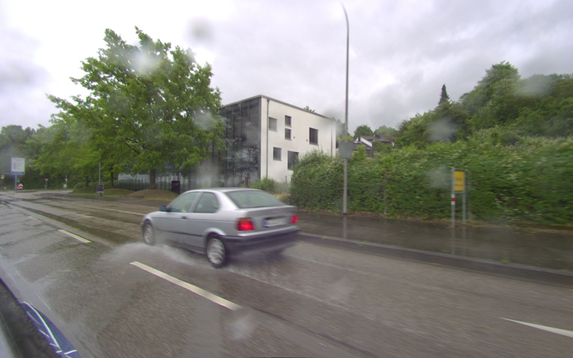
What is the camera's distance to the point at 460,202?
376 inches

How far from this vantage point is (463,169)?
9566 millimetres

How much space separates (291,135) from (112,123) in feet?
58.7

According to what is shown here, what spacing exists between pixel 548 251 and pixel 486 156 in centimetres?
301

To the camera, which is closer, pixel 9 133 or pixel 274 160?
pixel 274 160

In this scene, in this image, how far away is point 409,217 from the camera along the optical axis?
10720 millimetres

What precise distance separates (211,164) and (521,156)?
31.4 metres

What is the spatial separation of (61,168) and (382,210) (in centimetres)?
4244

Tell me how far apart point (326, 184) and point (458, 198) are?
5.15m

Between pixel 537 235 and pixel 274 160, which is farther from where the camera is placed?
pixel 274 160

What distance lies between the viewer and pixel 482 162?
9.29 meters

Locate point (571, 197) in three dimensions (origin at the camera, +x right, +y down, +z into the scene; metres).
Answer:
(7.65, 0.49, 7.88)

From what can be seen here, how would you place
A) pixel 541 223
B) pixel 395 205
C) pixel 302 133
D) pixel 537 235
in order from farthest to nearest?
pixel 302 133 → pixel 395 205 → pixel 541 223 → pixel 537 235

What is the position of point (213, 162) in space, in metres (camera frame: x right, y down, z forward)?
(-8.31, -1.89, 36.20)

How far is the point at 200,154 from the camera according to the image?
27330 mm

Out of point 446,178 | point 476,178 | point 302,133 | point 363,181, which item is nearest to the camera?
point 476,178

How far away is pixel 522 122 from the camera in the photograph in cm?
4211

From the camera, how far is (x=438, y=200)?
1019 cm

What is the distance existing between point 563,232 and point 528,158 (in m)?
2.13

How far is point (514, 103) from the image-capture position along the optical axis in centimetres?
4688

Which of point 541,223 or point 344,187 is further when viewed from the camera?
point 344,187

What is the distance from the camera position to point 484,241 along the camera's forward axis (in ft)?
29.8

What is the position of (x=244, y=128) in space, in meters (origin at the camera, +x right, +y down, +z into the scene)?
(-4.04, -5.18, 32.13)
